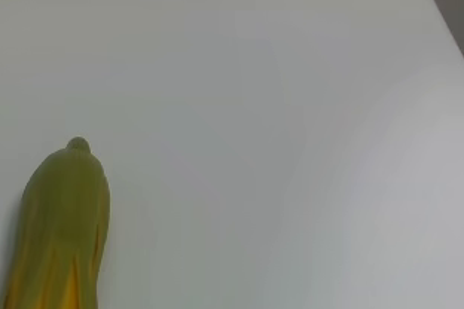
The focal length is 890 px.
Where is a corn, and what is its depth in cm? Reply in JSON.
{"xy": [51, 303], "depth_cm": 42.8}
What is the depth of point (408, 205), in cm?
52.2
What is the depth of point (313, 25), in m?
0.635
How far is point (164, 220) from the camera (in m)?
0.517
